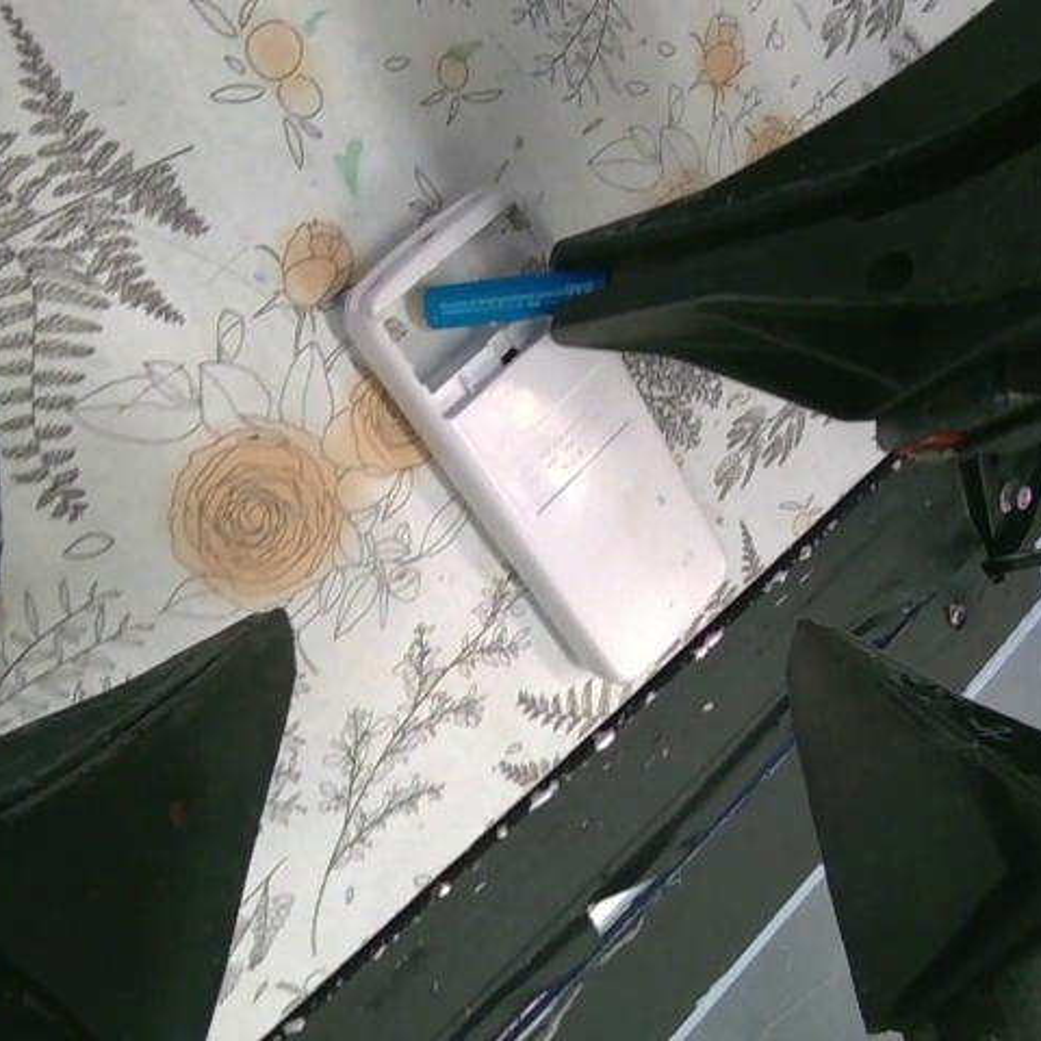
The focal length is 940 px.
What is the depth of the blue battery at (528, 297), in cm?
20.9
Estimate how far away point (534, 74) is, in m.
0.231
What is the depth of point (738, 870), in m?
0.330
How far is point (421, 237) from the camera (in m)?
0.212
